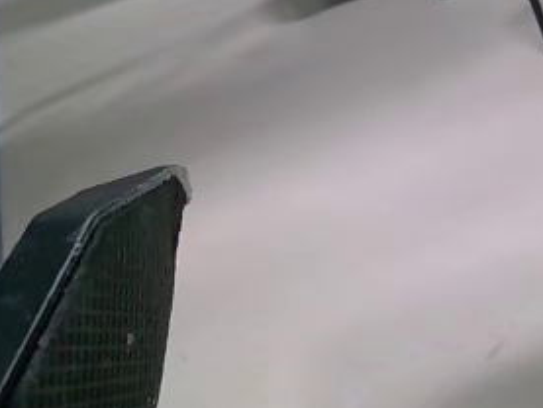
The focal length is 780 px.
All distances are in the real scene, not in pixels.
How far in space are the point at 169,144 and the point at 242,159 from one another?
0.113 feet

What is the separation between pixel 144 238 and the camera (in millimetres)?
87

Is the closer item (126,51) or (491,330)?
(491,330)

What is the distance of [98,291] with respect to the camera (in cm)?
7.6

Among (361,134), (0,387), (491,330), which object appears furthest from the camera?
(361,134)

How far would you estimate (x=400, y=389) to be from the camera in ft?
0.73

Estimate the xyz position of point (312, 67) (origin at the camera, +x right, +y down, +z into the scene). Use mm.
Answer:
(18, -60, 341)

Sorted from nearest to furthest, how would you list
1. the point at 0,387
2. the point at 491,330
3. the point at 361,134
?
1. the point at 0,387
2. the point at 491,330
3. the point at 361,134

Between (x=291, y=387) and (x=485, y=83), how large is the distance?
155 millimetres

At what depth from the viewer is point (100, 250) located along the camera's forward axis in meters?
0.08

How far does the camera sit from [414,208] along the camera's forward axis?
26.9 cm

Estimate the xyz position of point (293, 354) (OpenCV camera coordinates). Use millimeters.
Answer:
(7, 45, 237)

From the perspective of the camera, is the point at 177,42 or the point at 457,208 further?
the point at 177,42

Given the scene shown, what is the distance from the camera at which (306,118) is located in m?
0.32

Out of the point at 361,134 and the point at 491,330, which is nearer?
the point at 491,330

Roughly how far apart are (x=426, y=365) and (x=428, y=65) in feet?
0.49

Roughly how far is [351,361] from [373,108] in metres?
0.12

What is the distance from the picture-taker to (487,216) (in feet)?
0.85

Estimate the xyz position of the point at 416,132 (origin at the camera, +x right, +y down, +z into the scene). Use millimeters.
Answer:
(57, -28, 298)

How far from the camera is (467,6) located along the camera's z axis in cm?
35.3

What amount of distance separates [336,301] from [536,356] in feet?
0.21

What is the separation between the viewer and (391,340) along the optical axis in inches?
9.17
